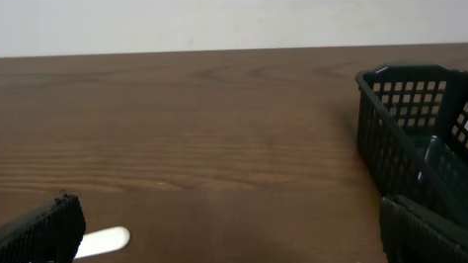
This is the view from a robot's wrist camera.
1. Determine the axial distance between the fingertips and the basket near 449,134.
9.2 in
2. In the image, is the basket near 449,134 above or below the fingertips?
above
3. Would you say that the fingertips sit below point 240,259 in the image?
no
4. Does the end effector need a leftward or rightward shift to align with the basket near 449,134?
right
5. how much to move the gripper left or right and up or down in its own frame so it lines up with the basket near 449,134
right 9.9 in, then down 4.7 in
